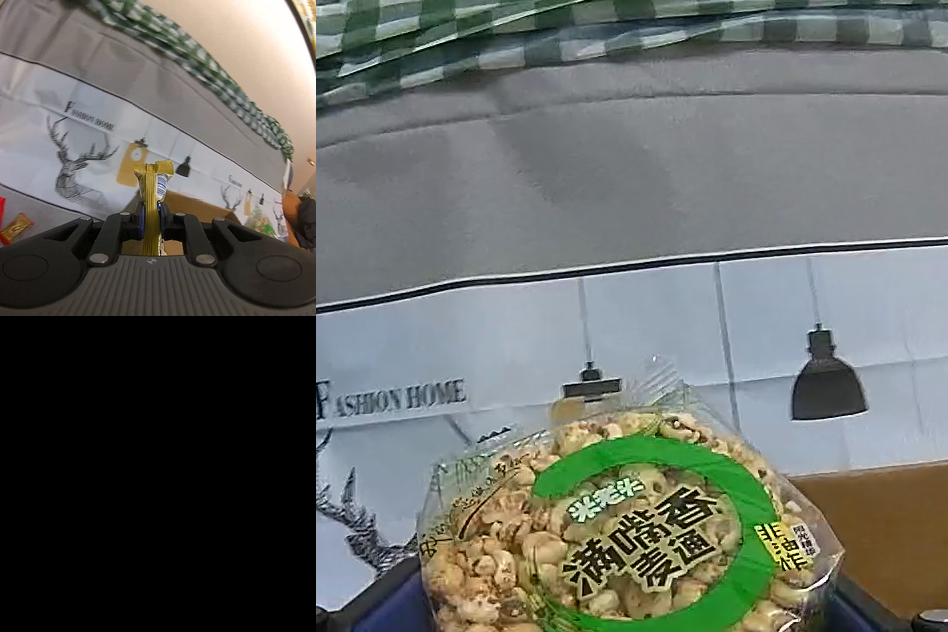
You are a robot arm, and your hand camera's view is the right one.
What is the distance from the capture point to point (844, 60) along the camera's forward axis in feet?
1.855

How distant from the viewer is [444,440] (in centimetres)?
52.0

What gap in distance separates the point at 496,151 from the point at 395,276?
119 mm

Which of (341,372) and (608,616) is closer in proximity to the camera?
(608,616)

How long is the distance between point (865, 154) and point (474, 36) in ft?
1.031

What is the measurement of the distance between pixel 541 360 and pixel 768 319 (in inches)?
6.55

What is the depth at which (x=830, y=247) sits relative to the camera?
0.547 m

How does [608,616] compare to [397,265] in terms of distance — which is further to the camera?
[397,265]

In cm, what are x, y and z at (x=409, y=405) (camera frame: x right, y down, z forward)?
(-16.3, 6.3, 52.7)

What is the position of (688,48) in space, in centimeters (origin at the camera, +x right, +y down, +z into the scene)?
(4.4, -21.0, 55.5)

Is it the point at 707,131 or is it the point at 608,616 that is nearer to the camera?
the point at 608,616

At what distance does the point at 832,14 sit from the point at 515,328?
1.165 ft

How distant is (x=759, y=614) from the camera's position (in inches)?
4.33

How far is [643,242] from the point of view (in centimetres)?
54.3

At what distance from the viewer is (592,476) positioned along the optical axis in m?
0.137

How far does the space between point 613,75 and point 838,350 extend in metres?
0.265

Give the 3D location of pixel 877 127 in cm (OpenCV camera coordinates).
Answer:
(19.4, -15.3, 56.1)

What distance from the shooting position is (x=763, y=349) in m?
0.534

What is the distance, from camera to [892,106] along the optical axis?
1.851 ft

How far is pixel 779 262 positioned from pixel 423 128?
0.937 feet

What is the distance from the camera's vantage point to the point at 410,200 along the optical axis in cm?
54.0
